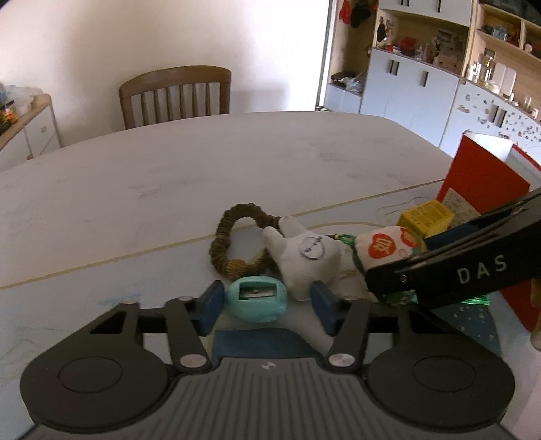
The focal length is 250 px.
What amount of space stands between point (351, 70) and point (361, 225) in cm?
315.0

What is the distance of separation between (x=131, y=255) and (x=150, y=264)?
0.022 metres

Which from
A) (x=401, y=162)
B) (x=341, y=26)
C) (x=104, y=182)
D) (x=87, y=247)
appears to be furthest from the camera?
(x=341, y=26)

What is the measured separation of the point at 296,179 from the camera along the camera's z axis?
285 mm

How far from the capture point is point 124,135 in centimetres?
35.6

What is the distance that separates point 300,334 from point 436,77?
223.0 cm

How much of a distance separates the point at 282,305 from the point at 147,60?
104.7 centimetres

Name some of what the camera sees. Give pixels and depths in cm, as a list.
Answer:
- teal pencil sharpener (255, 301): 14.6 cm

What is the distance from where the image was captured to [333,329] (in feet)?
0.323

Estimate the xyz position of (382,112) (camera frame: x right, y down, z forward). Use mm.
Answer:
(1095, -1090, 2097)

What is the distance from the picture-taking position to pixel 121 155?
30.4 cm

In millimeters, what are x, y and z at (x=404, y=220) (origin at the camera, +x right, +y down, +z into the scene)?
(123, -5, 206)

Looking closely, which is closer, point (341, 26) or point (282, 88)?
point (282, 88)

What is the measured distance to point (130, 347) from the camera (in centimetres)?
5.9

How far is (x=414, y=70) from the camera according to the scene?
1.591 m

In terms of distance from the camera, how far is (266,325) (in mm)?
154

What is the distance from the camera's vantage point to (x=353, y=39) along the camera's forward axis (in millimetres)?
2292

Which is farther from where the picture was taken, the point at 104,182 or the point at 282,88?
the point at 282,88
